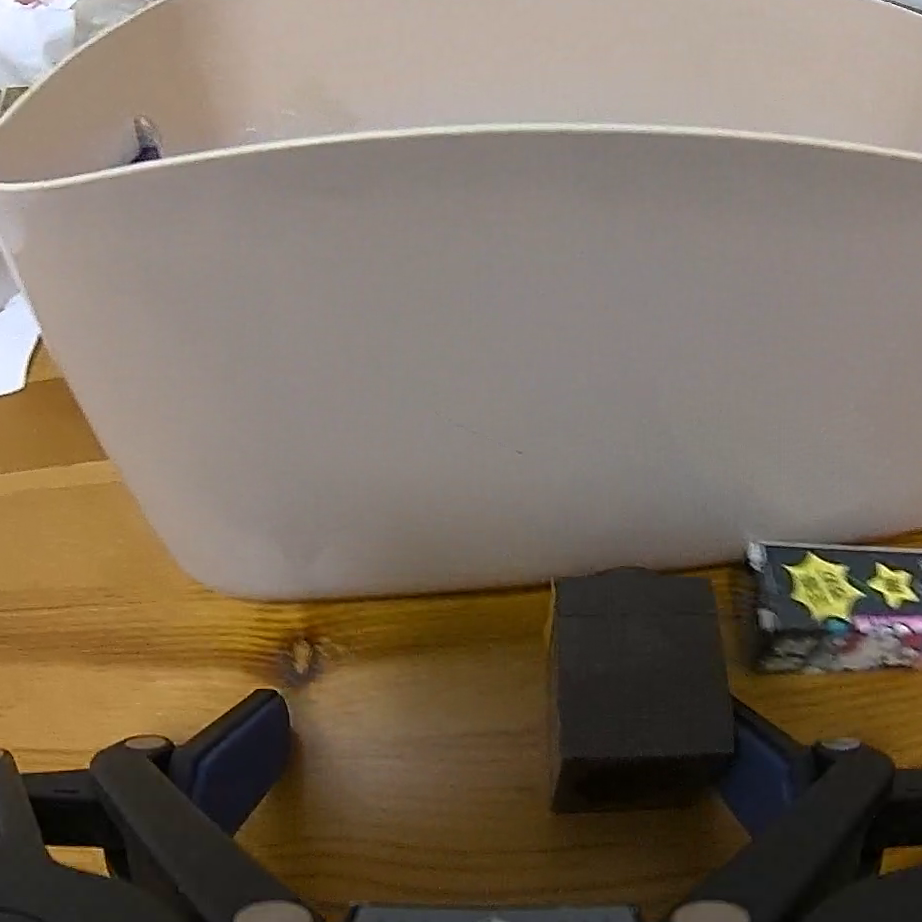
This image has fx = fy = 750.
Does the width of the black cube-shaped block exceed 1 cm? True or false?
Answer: true
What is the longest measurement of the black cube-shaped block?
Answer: around 4.6 cm
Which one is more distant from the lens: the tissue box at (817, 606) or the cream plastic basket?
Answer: the tissue box
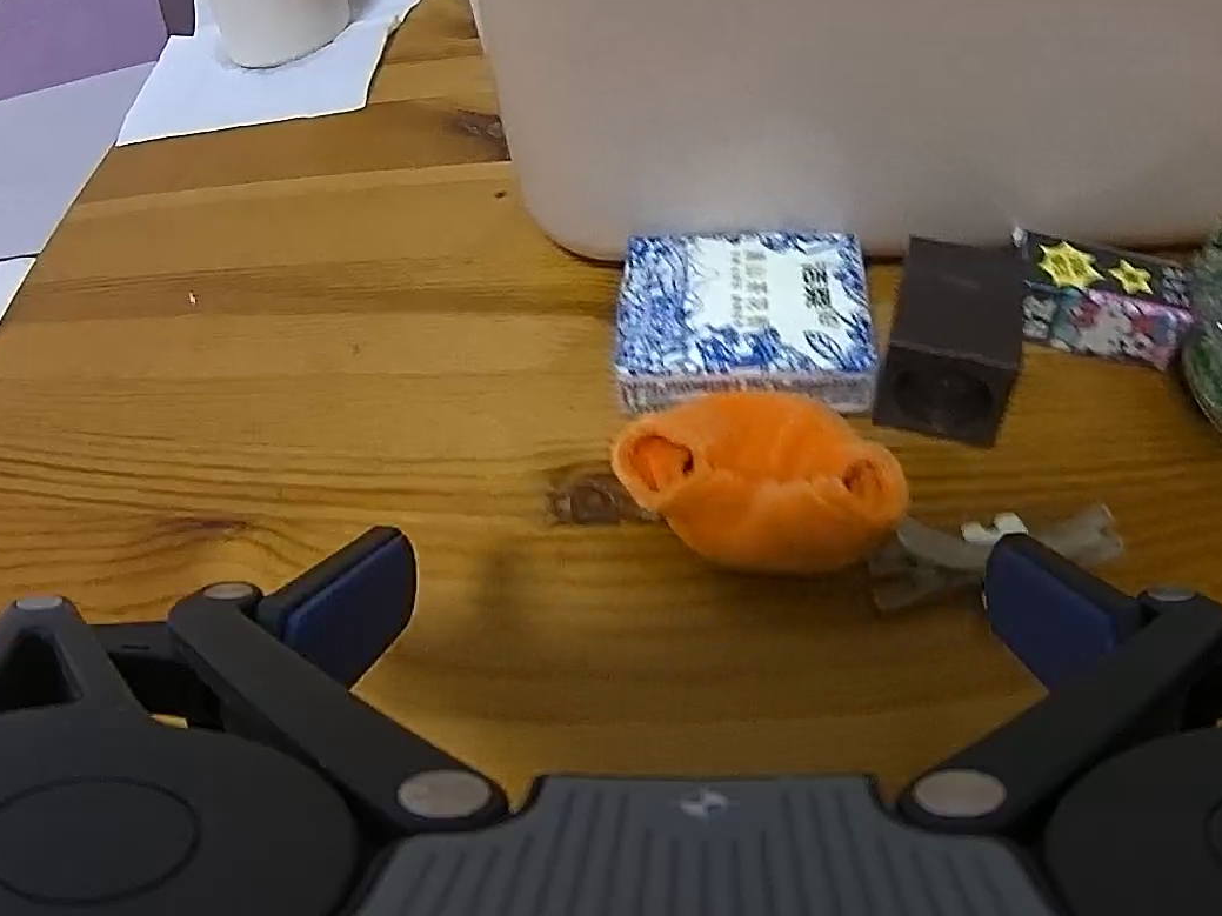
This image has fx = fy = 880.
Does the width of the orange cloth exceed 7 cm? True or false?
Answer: false
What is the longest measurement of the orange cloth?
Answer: around 6.4 cm
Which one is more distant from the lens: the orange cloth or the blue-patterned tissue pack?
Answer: the blue-patterned tissue pack
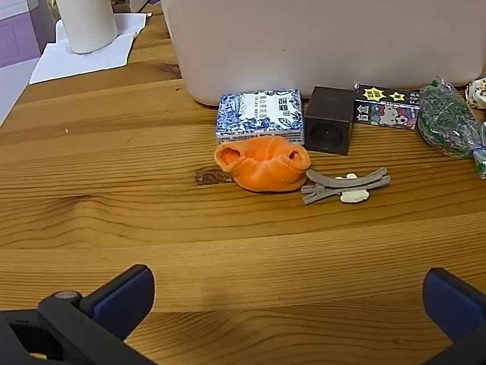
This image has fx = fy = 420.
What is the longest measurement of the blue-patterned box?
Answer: around 6.4 cm
